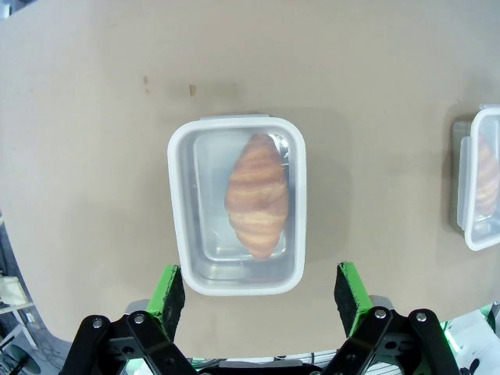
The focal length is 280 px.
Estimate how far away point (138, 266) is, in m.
0.37
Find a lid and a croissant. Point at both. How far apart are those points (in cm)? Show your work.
Lid: at (480, 151), depth ~ 28.2 cm
Croissant: at (258, 189), depth ~ 29.1 cm
Gap across the image ~ 29.8 cm
Depth gap = 29.1 - 28.2 = 0.9 cm
Distance = sqrt(gap across the image**2 + depth gap**2) = sqrt(29.8**2 + 0.9**2) = 29.8 cm
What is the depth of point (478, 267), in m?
0.37
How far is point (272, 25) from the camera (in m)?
0.28
